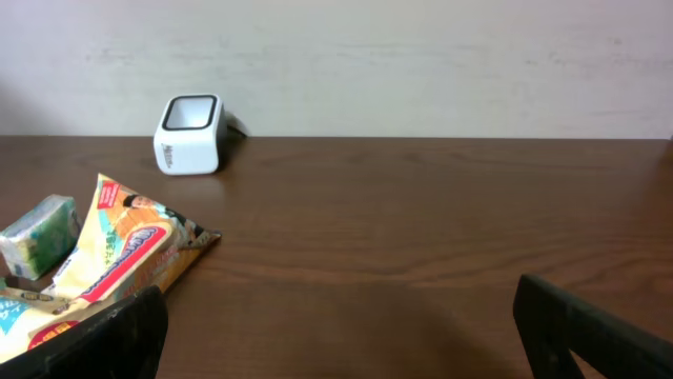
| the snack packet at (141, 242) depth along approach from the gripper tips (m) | 0.17 |
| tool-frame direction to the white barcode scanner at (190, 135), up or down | down |
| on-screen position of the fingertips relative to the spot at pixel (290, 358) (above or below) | above |
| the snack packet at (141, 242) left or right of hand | left |
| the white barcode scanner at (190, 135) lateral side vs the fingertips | left |
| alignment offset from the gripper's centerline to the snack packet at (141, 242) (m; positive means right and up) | -0.16, -0.09 |
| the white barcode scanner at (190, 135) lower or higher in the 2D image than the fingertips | higher |
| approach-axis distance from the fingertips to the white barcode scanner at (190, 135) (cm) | 38 |
